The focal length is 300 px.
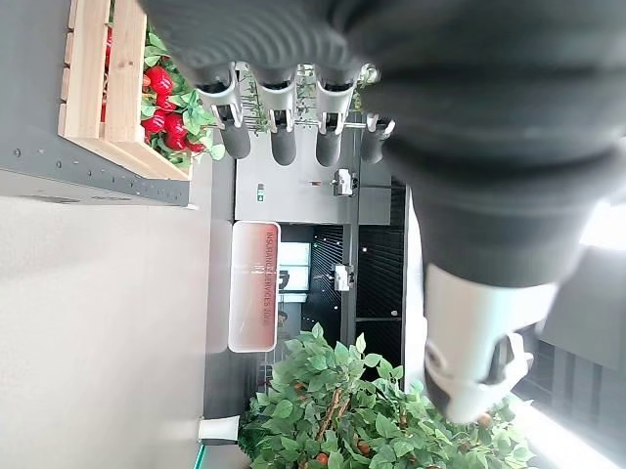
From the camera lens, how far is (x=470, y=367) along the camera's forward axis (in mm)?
82

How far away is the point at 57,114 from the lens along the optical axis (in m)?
0.519

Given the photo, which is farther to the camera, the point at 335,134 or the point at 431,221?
the point at 335,134

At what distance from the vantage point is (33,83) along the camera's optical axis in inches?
18.34

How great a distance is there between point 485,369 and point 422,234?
41mm

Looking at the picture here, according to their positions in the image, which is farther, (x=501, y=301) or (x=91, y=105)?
(x=91, y=105)

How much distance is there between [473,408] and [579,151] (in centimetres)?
7.3

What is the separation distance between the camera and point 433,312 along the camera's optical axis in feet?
0.269

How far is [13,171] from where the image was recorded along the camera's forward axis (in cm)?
44.0

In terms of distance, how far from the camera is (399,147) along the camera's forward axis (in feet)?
0.209

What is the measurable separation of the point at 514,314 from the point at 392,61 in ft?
0.198

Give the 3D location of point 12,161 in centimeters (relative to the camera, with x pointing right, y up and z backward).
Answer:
(-43.8, 12.9, -43.3)

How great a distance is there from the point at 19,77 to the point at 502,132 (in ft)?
2.136

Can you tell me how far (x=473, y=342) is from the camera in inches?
3.06

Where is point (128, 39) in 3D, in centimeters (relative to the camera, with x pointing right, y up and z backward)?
(-34.7, 38.7, -55.7)

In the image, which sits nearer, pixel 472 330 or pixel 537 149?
pixel 537 149

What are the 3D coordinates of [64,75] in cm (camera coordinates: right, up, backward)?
(-44.3, 30.6, -52.8)

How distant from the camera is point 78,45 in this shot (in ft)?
1.751

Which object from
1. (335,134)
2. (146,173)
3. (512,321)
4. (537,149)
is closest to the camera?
(537,149)

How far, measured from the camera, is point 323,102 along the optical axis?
0.135 m

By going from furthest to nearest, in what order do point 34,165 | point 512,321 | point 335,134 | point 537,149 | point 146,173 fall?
point 146,173 → point 34,165 → point 335,134 → point 512,321 → point 537,149

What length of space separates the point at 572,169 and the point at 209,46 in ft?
0.263

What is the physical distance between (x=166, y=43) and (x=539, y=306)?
0.355 feet
